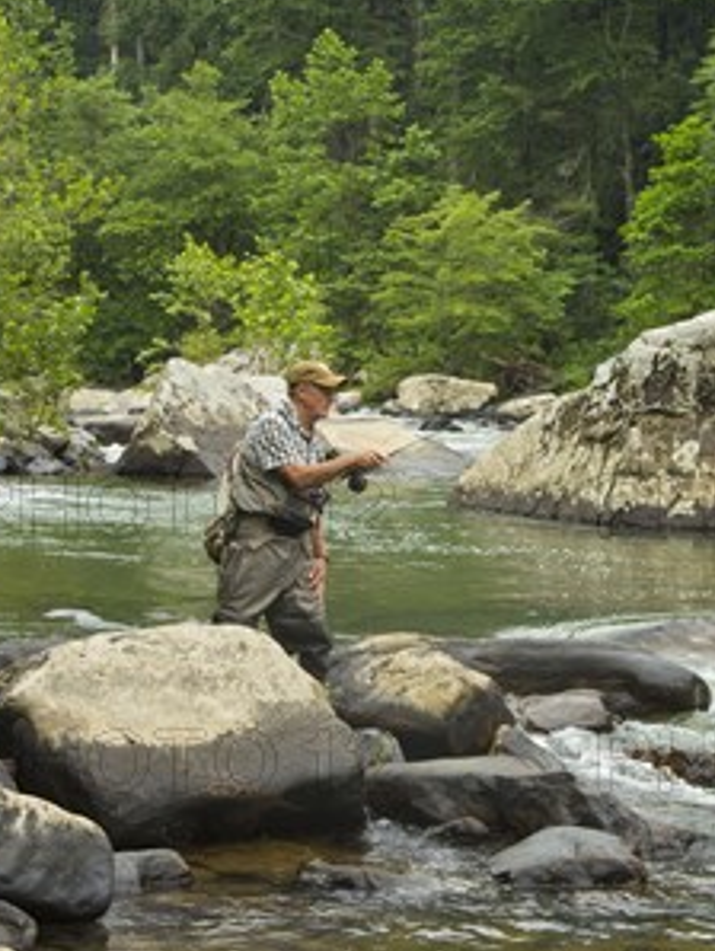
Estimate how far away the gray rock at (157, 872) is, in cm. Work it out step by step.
Edge pixels: (114, 875), (190, 867)
Real size ≈ 24.7 cm
Size in pixels = sqrt((190 - 114)^2 + (875 - 867)^2) = 76 px
Focal length ≈ 2130 px
Depth = focal length * real size / size in pixels = 2130 * 24.7 / 76 = 692.2 cm
